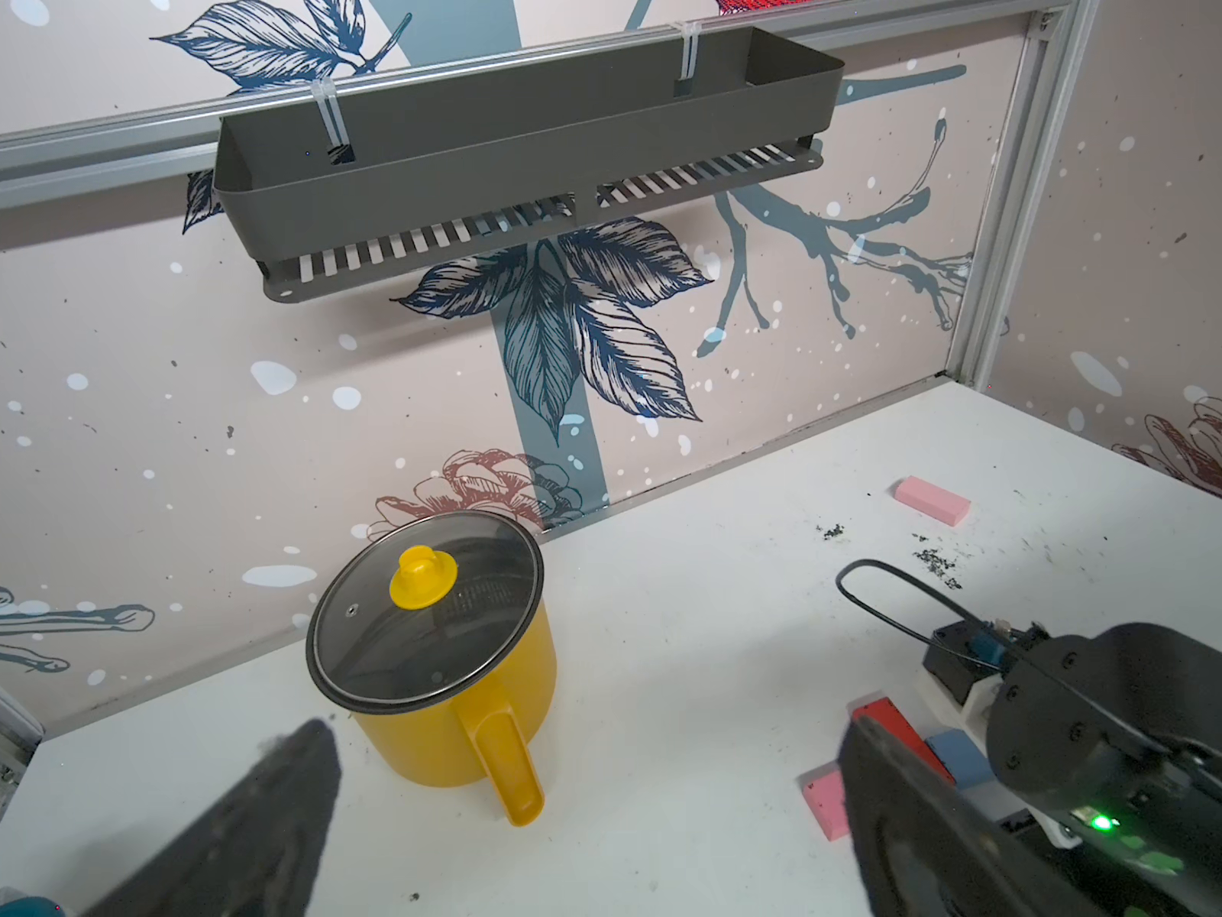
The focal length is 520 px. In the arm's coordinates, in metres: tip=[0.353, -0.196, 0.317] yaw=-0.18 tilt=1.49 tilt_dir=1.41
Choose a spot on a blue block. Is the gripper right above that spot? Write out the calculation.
Blue block: at (952, 746)
Where the gripper would land: below the picture
Error right in the picture ≈ 0.212 m
Error up in the picture ≈ 0.144 m
Picture right, in the arm's axes = (cos(yaw), sin(yaw)) = (cos(-0.18), sin(-0.18)) = (0.984, -0.179)
Picture up, in the arm's axes = (-sin(yaw), cos(yaw)) = (0.179, 0.984)
Move = error right × picture right + error up × picture up = 0.212 × (0.984, -0.179) + 0.144 × (0.179, 0.984) = (0.234, 0.104) m
Goal = tip + move = (0.353, -0.196) + (0.234, 0.104) = (0.587, -0.092) m
Distance to move = √(0.234² + 0.104²) = 0.256 m
Lined up (within 0.02 m)? 0.256 ≥ 0.02, so no
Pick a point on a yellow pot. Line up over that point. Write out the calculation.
Yellow pot: at (432, 654)
Where the gripper would land: below the picture
Error right in the picture ≈ -0.124 m
Error up in the picture ≈ 0.164 m
Picture right, in the arm's axes = (cos(yaw), sin(yaw)) = (cos(-0.18), sin(-0.18)) = (0.984, -0.179)
Picture up, in the arm's axes = (-sin(yaw), cos(yaw)) = (0.179, 0.984)
Move = error right × picture right + error up × picture up = -0.124 × (0.984, -0.179) + 0.164 × (0.179, 0.984) = (-0.093, 0.184) m
Goal = tip + move = (0.353, -0.196) + (-0.093, 0.184) = (0.260, -0.012) m
Distance to move = √((-0.093)² + 0.184²) = 0.206 m
Lined up already (within 0.02 m)? 0.206 ≥ 0.02, so no
